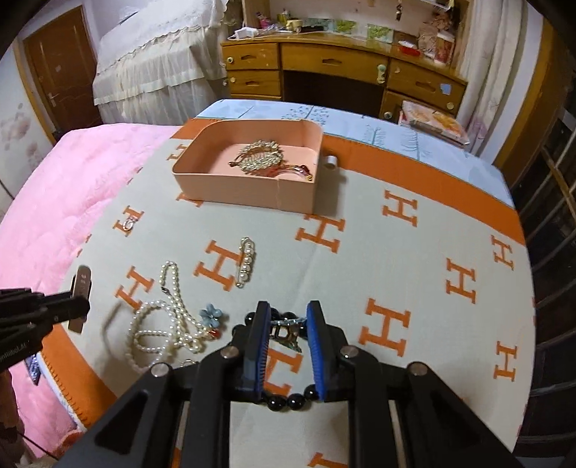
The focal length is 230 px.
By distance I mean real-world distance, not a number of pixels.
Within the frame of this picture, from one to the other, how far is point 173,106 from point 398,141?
142.1cm

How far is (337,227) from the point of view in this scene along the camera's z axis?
0.247m

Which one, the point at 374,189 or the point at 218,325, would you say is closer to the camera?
the point at 218,325

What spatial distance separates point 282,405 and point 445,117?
0.986 meters

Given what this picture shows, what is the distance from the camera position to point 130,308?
0.200m

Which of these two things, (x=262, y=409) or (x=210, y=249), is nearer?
(x=262, y=409)

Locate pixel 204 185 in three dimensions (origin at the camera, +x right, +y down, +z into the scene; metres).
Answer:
(-0.097, -0.057, 0.253)

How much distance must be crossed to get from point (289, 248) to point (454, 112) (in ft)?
3.351

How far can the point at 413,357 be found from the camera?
16.4cm

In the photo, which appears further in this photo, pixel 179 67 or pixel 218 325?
pixel 179 67

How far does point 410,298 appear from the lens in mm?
196

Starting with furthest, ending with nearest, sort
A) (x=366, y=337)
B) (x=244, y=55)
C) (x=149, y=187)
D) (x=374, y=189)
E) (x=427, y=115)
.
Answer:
(x=244, y=55)
(x=427, y=115)
(x=149, y=187)
(x=374, y=189)
(x=366, y=337)

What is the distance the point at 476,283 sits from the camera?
0.196m

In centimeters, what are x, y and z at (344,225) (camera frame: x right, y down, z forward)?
(6.2, -0.9, 24.7)

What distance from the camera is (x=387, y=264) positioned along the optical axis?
0.219 meters

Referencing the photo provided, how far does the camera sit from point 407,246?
229mm

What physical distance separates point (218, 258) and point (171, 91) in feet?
4.672

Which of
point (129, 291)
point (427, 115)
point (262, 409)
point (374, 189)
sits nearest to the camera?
point (262, 409)

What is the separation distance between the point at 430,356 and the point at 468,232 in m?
0.173

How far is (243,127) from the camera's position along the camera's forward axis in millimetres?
317

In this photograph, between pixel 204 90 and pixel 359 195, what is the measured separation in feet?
4.095

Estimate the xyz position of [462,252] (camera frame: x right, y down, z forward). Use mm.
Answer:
(212, 18, 220)

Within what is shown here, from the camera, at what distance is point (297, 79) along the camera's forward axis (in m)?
0.992
